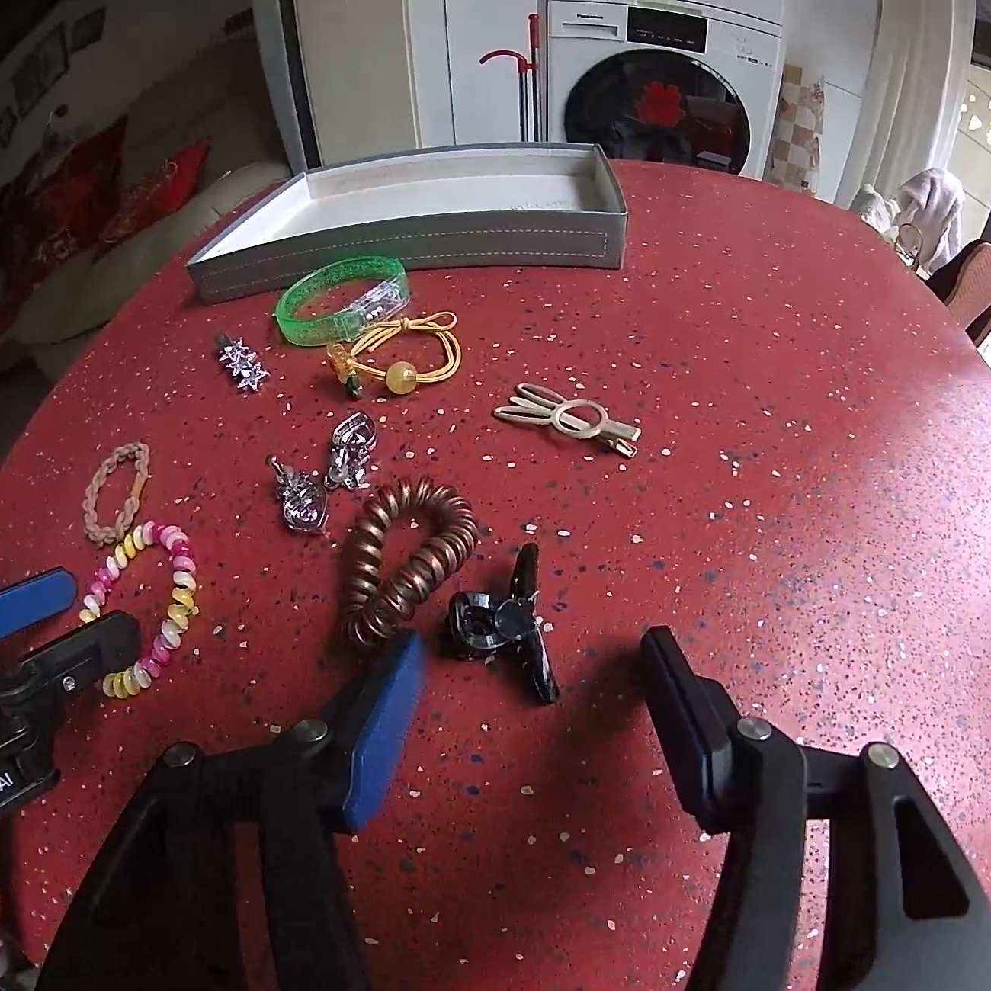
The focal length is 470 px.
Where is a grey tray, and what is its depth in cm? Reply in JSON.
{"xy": [535, 180], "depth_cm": 34.0}
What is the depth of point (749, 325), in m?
0.215
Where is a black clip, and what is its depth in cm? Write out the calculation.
Pixel: (485, 624)
Edge pixels: (450, 636), (538, 623)
Span in pixels = √((538 − 450)² + (636 − 623)²) = 89 px
Actual span ≈ 2.2 cm
Depth = focal length × actual span ÷ span in pixels = 470 × 2.2 ÷ 89 = 11.6 cm
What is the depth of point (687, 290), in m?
0.232
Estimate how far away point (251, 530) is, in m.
0.151
